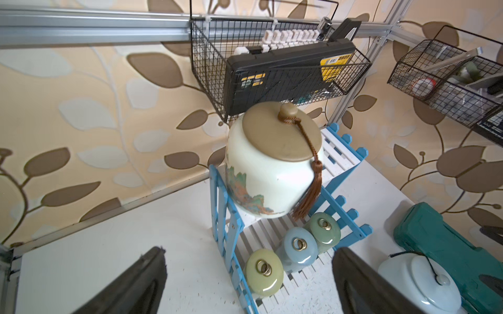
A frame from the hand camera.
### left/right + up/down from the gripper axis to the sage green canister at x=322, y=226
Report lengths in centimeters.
Aligning the claw with the sage green canister at x=322, y=226 in the gripper's frame takes 17.5 centimetres right and 24.9 centimetres down.

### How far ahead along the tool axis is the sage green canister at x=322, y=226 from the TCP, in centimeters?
Measured along the approach axis, the fingertips are short of the sage green canister at x=322, y=226 by 24.8 centimetres.

